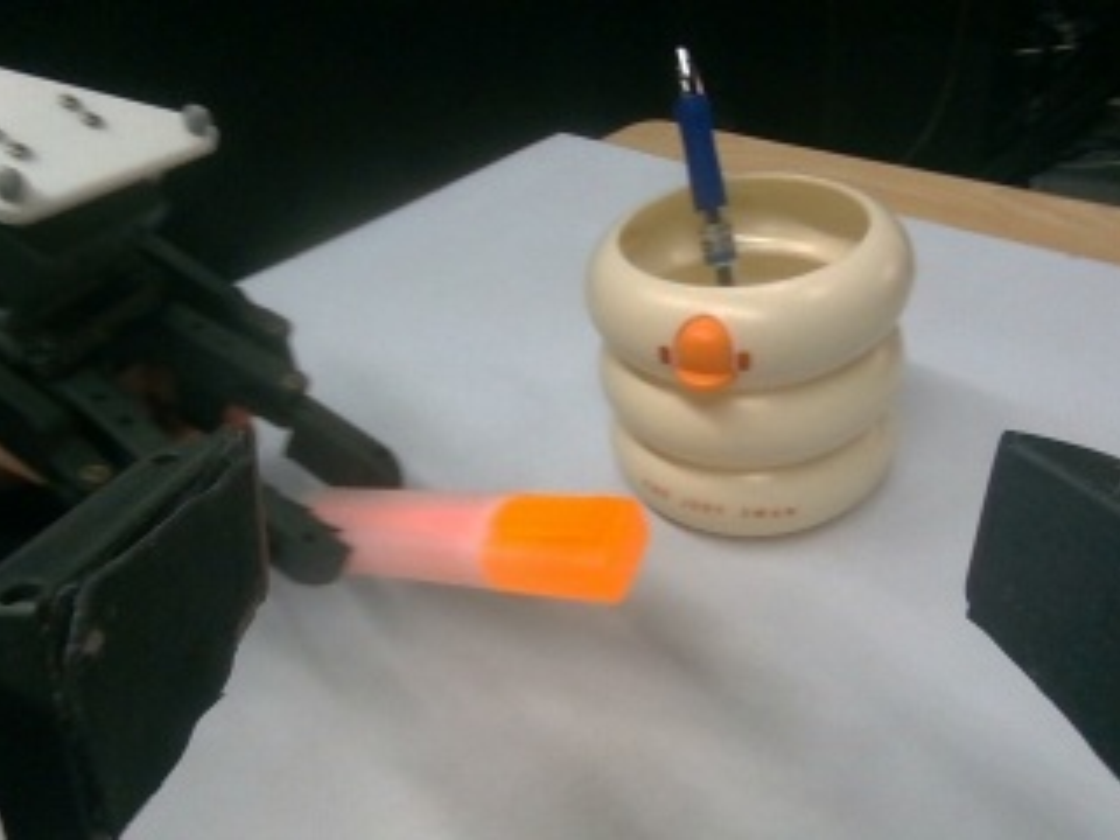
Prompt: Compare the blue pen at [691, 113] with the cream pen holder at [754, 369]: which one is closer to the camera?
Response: The cream pen holder.

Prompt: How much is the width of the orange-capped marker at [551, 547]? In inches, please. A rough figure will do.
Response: About 1 in.

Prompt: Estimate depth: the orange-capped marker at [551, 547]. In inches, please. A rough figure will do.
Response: About 7 in.

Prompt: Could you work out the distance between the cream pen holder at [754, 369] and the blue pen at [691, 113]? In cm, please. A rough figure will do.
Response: About 10 cm.

